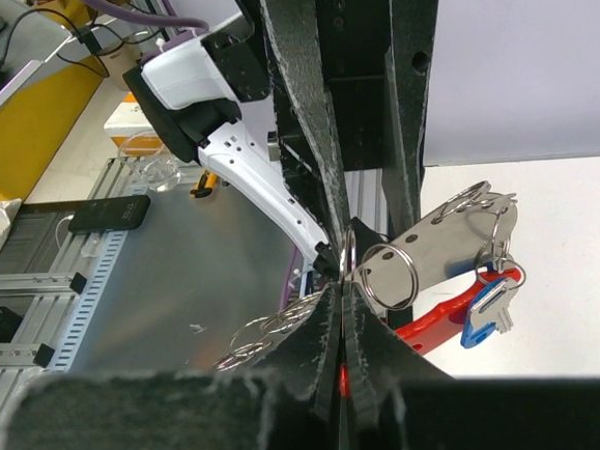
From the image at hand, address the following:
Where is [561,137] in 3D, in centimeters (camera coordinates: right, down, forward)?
(45.2, -15.2, 73.1)

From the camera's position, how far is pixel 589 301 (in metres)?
0.546

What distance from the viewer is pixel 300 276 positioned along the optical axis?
0.681 m

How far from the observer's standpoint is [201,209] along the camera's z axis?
82.2 cm

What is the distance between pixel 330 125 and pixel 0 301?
827mm

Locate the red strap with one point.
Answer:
(430, 317)

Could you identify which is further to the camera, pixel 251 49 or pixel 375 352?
pixel 251 49

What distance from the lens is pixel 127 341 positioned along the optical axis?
686 millimetres

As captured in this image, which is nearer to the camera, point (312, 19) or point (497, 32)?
point (312, 19)

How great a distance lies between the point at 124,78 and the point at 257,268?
0.327 meters

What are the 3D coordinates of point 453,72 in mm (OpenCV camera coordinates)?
(239, -238, 678)

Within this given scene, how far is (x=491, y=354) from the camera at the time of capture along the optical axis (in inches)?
21.14

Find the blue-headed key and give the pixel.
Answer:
(487,313)

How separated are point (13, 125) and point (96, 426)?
2.558m

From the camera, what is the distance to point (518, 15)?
0.597m

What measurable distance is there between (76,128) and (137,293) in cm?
208.7

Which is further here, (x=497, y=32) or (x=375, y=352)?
(x=497, y=32)

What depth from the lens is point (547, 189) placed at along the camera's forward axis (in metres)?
0.671

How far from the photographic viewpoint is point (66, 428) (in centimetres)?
3.2
